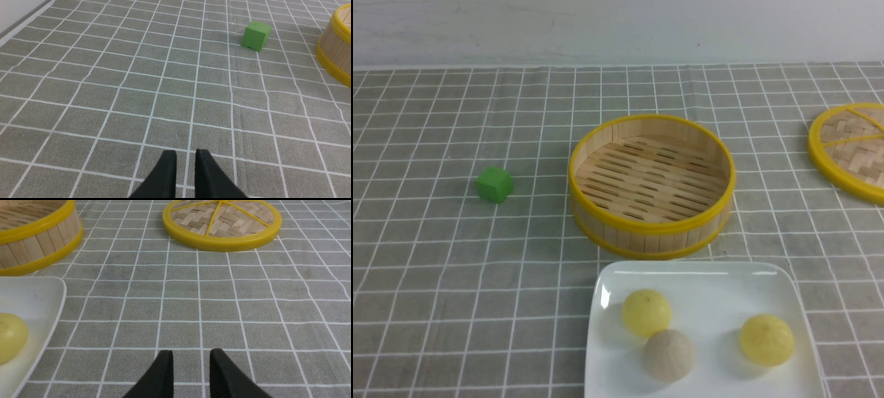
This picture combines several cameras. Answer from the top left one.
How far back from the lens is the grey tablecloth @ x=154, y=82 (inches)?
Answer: 13.2 inches, roughly.
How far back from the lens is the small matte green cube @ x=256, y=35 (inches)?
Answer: 16.1 inches, roughly.
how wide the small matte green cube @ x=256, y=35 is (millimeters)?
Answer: It's about 39 millimeters across.
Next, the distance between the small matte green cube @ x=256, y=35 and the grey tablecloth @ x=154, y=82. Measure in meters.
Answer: Roughly 0.196 meters in a straight line.
